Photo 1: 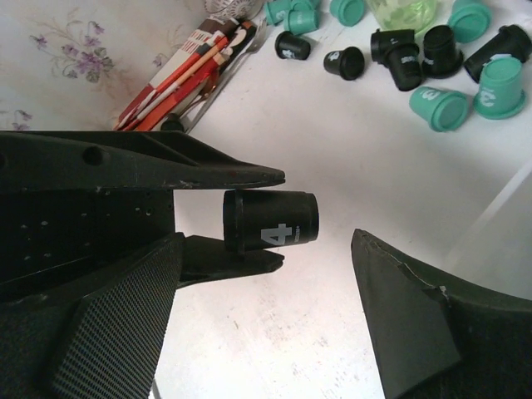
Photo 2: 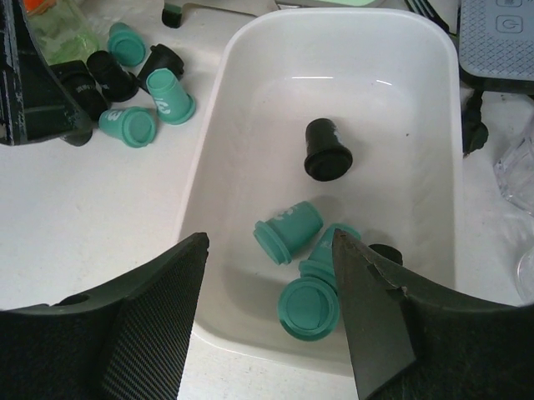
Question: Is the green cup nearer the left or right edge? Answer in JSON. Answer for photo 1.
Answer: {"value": "right"}

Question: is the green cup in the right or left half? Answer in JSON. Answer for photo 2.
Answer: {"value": "left"}

